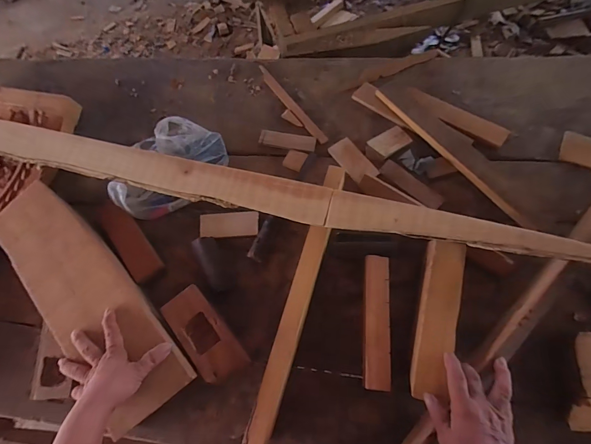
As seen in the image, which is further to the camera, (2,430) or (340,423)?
(2,430)

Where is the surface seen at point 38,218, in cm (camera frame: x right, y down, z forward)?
(-43.9, -0.7, 57.8)

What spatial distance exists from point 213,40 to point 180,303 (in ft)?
6.57

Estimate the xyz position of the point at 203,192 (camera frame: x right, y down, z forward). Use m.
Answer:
(-0.161, -0.052, 0.591)

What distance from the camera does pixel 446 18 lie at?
931 millimetres

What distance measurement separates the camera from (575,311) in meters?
0.55

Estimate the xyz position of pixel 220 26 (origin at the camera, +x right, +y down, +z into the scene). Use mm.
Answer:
(-468, -1211, 2107)

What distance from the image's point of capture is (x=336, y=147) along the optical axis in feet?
2.25

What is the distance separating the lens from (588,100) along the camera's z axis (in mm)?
687

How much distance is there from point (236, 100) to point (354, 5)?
5.816 ft

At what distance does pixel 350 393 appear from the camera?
1.732 ft

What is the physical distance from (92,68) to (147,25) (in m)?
1.71

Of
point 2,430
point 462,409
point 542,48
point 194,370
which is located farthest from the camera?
point 542,48

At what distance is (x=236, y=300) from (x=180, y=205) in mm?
222

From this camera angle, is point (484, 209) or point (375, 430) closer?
point (375, 430)

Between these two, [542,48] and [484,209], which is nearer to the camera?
[484,209]

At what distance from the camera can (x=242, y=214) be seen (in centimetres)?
63.8

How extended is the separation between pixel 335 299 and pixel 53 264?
47.2 cm

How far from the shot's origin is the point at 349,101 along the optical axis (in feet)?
2.45

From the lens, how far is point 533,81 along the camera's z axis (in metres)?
0.73

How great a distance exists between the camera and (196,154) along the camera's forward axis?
0.69 metres

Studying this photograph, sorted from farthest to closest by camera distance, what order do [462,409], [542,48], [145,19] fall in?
[145,19]
[542,48]
[462,409]

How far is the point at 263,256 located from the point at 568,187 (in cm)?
54.9
